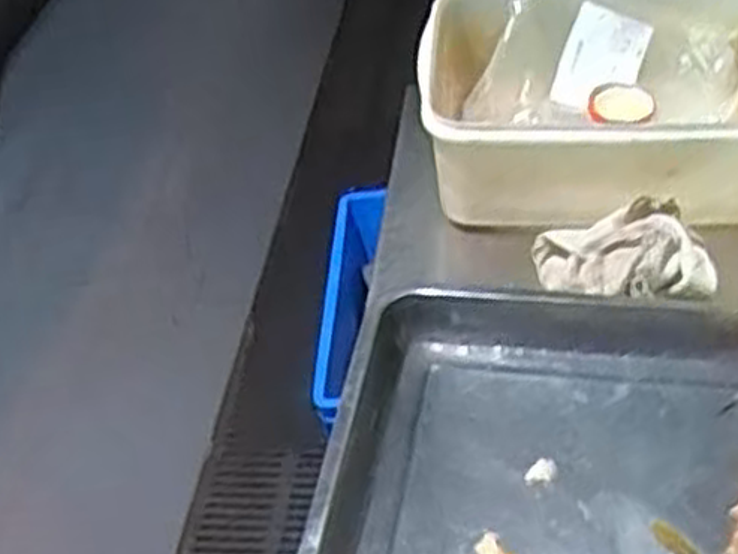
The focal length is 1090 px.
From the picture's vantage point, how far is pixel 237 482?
1.870 m

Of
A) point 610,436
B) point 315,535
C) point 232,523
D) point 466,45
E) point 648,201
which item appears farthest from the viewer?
point 232,523

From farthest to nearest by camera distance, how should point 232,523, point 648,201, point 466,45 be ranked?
point 232,523
point 466,45
point 648,201

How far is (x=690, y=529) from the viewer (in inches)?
29.56

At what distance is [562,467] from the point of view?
799 mm

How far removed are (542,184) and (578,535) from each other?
1.104 feet

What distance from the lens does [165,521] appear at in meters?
1.909

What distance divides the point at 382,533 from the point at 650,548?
0.187 meters

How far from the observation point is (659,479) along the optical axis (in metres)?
0.781

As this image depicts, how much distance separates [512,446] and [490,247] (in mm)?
242

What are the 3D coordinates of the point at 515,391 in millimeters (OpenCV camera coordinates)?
(116, 90, 857)

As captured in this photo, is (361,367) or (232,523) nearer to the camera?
(361,367)

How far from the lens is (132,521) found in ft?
6.353

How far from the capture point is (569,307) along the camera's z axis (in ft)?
2.911

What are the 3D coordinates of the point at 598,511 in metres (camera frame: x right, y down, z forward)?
(0.163, 0.167, 0.769)

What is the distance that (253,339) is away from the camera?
226.9 cm

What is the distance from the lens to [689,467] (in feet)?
2.575

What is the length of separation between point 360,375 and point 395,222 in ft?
0.858

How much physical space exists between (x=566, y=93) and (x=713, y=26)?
16.4cm

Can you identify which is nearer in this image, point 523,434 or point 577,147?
point 523,434

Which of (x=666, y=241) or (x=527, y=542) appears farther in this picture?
(x=666, y=241)

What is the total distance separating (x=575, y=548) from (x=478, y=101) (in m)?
0.506

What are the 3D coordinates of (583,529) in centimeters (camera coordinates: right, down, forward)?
(15.1, 17.8, 76.0)
